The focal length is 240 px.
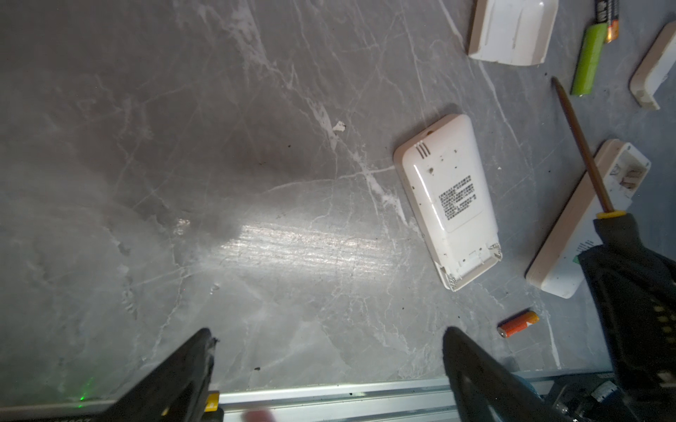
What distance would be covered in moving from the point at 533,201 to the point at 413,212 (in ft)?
0.39

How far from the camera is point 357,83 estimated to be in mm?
143

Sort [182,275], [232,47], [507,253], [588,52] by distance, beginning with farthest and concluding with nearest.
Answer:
[507,253]
[588,52]
[182,275]
[232,47]

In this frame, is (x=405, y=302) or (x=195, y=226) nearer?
(x=195, y=226)

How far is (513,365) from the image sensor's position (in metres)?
0.28

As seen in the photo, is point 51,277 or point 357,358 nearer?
point 51,277

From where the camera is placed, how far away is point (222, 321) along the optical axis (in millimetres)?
164

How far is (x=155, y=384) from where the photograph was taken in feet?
0.21

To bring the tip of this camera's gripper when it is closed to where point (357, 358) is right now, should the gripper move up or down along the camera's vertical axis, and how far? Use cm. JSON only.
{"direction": "down", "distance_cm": 7.4}

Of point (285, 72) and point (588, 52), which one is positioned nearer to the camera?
point (285, 72)

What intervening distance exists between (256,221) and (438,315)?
0.601 feet

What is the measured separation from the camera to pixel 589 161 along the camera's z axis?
0.18 meters

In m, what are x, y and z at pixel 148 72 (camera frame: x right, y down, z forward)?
(-0.089, -0.062, 0.116)

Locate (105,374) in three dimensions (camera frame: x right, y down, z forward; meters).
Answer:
(-0.145, 0.102, 0.154)

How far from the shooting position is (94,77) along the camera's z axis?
4.41 inches

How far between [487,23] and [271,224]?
0.592 ft

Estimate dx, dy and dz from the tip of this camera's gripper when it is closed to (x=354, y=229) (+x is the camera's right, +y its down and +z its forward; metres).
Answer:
(0.018, -0.036, 0.076)

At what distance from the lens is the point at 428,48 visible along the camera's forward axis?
5.82 inches

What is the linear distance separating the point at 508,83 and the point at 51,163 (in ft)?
0.91

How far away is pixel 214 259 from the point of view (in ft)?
0.49

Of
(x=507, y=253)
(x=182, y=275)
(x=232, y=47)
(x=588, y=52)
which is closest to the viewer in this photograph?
(x=232, y=47)

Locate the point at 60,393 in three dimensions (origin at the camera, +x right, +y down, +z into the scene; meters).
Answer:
(-0.170, 0.111, 0.150)

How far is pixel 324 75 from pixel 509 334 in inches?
11.22

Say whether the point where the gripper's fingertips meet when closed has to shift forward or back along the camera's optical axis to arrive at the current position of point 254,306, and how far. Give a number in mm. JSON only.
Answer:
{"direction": "forward", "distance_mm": 73}

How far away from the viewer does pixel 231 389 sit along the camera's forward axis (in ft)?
0.60

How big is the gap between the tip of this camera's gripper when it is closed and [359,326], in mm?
114

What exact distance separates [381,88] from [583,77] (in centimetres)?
16.1
